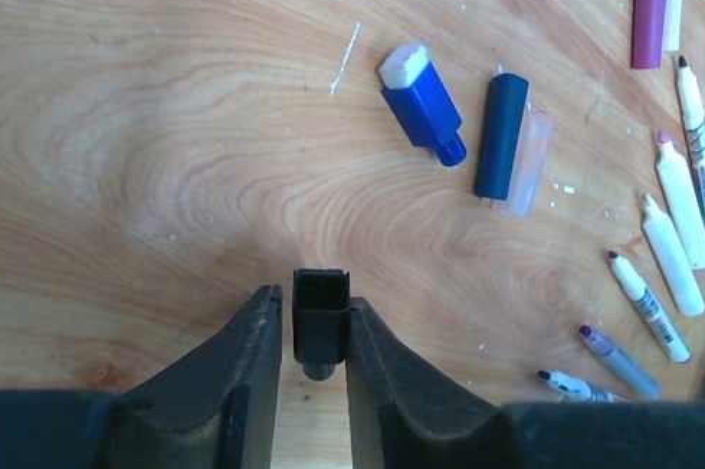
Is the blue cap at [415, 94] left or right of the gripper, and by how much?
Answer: 0.028 m to the right
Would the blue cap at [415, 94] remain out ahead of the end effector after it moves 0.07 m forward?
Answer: no
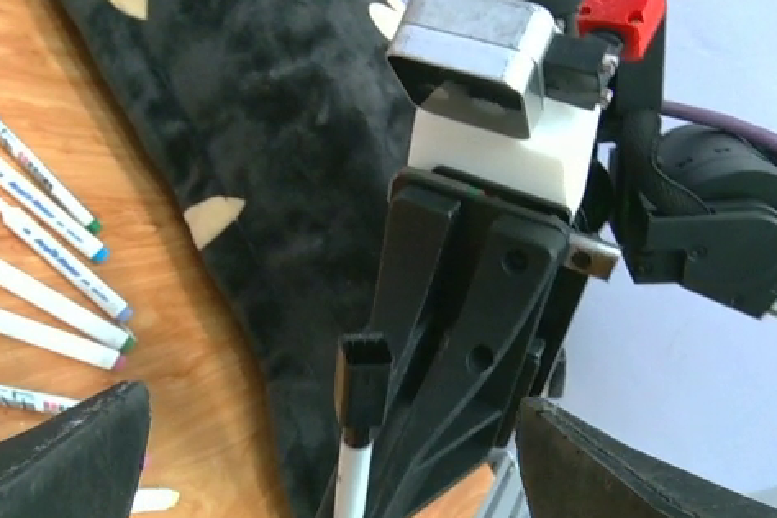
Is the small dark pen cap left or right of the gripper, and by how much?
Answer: 0.008 m to the right
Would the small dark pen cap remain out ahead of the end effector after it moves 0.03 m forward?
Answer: no
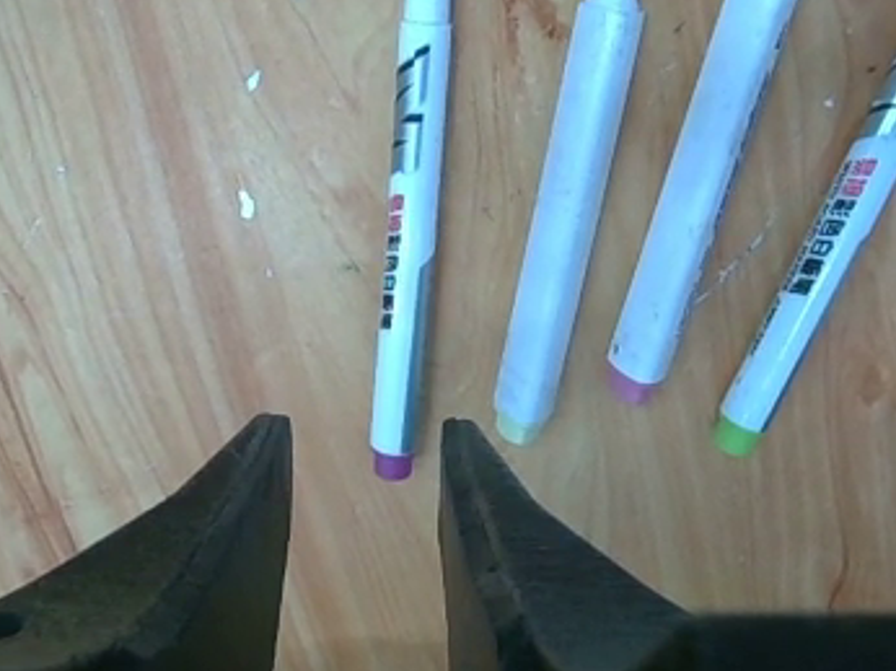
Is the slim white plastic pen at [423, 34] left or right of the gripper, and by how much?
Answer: 0.009 m to the right
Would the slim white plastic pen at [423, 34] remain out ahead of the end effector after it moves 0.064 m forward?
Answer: yes
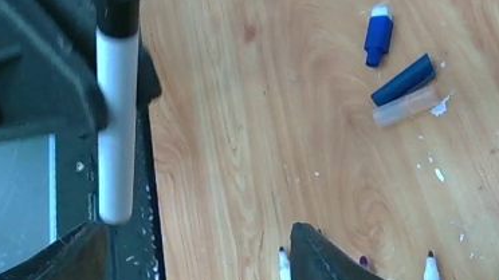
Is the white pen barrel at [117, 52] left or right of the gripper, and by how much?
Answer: 0.015 m to the left
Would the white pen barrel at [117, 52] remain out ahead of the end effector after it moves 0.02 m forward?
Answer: no
